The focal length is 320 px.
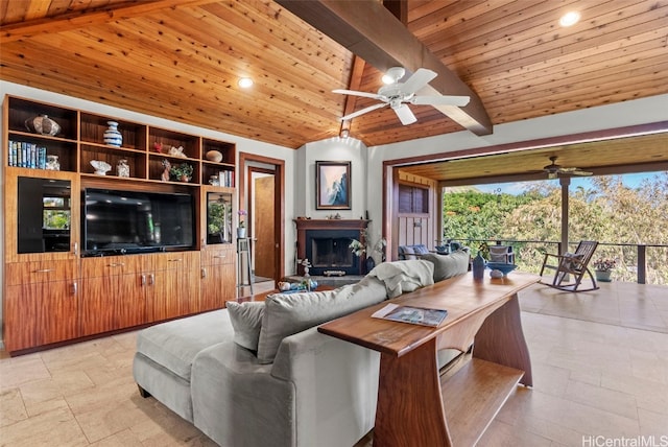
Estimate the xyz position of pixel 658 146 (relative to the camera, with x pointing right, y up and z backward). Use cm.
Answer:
(519, 123, -518)

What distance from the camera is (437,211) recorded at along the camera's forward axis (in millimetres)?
8891

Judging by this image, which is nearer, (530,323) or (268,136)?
(530,323)

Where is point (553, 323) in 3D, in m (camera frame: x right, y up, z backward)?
(2.62, -1.19, -3.85)

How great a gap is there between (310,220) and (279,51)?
281 cm

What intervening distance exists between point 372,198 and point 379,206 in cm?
21

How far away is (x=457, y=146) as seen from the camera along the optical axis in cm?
490

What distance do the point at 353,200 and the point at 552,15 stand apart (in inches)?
143

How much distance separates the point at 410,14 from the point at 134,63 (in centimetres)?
277

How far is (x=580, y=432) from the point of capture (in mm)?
1881

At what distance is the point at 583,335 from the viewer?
3.43m

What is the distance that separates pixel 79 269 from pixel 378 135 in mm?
4473

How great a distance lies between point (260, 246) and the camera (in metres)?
6.49

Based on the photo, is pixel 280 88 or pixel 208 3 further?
pixel 280 88

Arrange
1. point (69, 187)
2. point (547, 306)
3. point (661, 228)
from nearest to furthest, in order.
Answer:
point (69, 187) < point (547, 306) < point (661, 228)

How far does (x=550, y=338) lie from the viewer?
11.0ft

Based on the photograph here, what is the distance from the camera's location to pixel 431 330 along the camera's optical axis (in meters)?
1.33

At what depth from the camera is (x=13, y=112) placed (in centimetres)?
311

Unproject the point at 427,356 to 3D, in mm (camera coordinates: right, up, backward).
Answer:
(424, -604, -1466)

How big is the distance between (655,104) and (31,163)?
21.1ft

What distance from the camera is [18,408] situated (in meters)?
2.12

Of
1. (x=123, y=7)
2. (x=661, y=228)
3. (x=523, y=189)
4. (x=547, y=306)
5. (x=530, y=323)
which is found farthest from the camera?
(x=523, y=189)

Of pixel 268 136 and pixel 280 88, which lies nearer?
pixel 280 88
